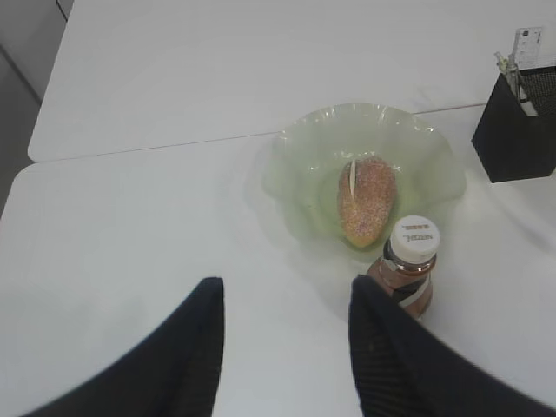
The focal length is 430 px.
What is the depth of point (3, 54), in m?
1.104
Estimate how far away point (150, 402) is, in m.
0.064
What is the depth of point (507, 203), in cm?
49.6
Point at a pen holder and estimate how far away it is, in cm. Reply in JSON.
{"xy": [514, 142], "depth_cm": 46.4}
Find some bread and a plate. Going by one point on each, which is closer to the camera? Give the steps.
Bread: at (366, 204), depth: about 44.3 cm
Plate: at (311, 151), depth: about 53.7 cm
Comparison: 44.3 < 53.7
Closer: bread
